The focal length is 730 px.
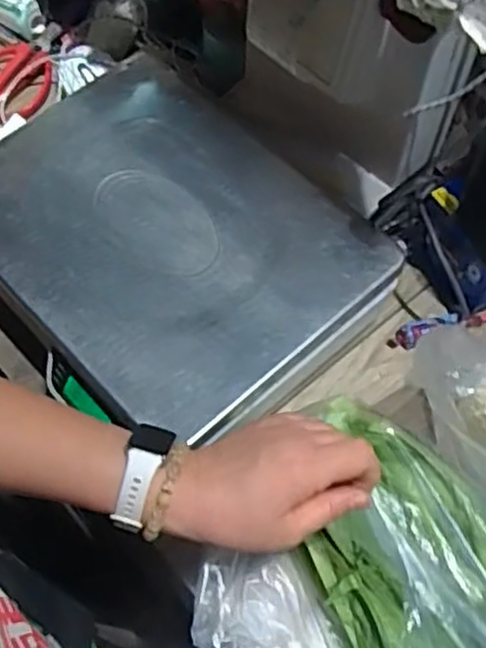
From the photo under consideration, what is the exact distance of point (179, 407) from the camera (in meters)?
0.529

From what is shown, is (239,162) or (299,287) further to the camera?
(239,162)

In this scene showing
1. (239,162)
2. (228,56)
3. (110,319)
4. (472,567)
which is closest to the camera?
(472,567)

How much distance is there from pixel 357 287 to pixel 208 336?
0.124 m

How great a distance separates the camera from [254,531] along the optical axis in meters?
0.427

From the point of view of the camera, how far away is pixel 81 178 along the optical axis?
640 mm

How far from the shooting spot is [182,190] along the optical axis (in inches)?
25.21

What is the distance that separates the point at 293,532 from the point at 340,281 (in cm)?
22.0

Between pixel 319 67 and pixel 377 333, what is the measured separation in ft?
0.766

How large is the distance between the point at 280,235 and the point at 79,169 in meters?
0.189

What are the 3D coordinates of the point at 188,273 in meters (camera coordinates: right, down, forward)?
(-0.045, -0.040, 0.592)

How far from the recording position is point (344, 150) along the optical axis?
69.9 centimetres

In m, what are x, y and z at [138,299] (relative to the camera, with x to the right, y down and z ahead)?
(-0.084, -0.019, 0.581)

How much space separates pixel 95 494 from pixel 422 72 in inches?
15.87

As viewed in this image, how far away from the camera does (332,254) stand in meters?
0.598

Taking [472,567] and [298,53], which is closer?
[472,567]

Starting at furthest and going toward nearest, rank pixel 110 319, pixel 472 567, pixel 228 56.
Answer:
pixel 228 56 > pixel 110 319 > pixel 472 567

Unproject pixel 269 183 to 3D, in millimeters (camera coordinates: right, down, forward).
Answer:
(23, -124, 659)

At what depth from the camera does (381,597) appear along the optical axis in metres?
0.501

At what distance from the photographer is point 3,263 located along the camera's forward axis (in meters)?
0.597

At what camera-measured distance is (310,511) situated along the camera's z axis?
441 mm

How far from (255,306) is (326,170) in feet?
0.709

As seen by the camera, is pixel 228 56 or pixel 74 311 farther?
pixel 228 56
